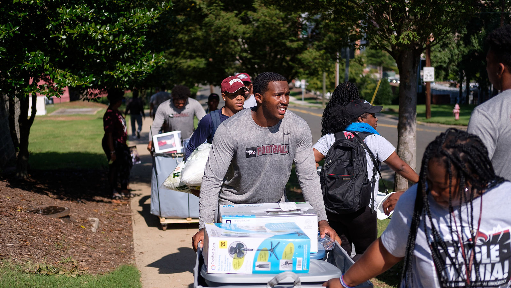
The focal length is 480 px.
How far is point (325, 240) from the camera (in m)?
2.834
